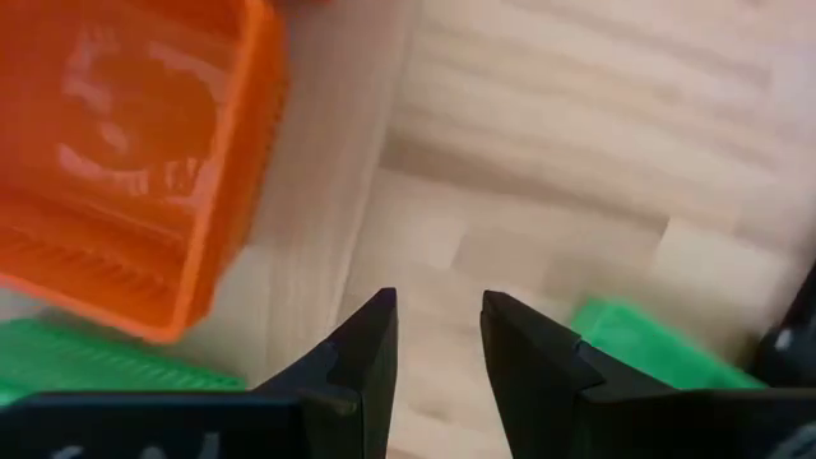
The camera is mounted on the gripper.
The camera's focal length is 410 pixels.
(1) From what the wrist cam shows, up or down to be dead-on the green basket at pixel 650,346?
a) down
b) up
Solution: a
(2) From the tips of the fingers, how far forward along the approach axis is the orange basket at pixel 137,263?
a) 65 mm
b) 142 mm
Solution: a
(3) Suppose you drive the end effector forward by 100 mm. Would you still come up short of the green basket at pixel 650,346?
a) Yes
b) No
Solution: a
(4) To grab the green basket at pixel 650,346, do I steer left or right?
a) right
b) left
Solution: a
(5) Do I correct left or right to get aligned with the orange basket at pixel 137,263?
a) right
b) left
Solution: b
